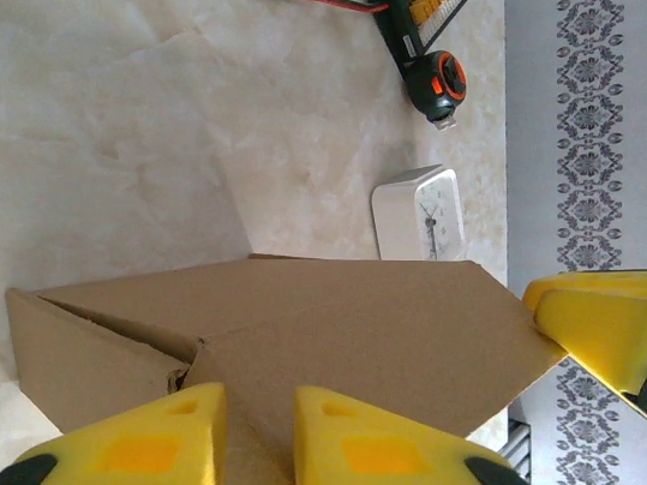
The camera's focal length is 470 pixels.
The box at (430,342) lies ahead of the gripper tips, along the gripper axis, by 5.0 centimetres.
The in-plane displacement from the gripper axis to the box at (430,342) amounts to 5.4 centimetres to the right and 2.4 centimetres down.
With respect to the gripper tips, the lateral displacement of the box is 5.4 centimetres to the right.
